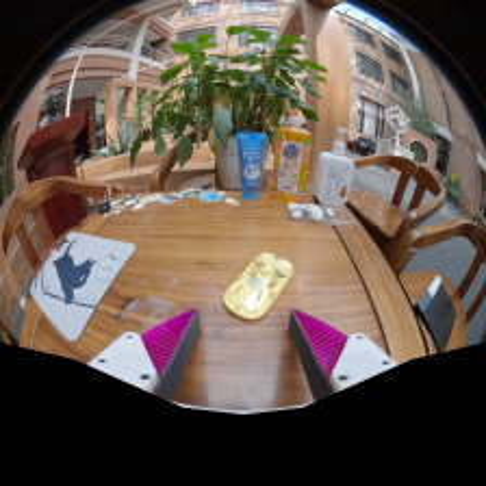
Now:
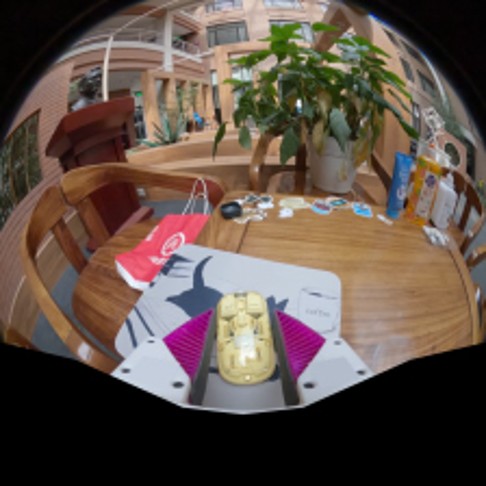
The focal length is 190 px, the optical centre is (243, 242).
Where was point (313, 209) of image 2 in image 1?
[162, 200]
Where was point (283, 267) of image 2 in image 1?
[106, 242]
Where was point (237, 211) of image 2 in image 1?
[108, 208]
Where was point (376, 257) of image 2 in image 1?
[186, 232]
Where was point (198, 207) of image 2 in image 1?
hidden
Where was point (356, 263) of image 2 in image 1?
[160, 237]
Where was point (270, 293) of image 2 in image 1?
[89, 257]
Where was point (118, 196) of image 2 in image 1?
[68, 205]
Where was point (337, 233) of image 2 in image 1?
[164, 216]
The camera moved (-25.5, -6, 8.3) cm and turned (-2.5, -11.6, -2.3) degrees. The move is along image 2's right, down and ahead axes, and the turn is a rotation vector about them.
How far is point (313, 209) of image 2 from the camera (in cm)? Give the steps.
In image 1: (162, 200)
Lens distortion: too large to triangulate
Depth by eye ≈ 38.3 cm
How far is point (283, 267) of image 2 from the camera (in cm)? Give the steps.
In image 1: (106, 242)
Lens distortion: too large to triangulate
Depth by eye ≈ 26.2 cm
